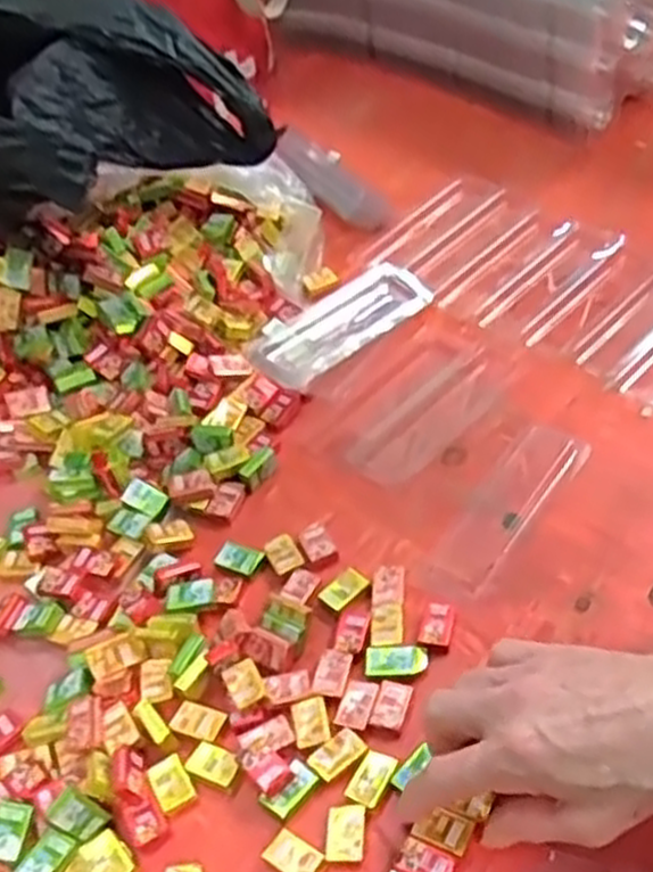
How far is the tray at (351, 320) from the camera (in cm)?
60.5
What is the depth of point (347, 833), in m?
0.40
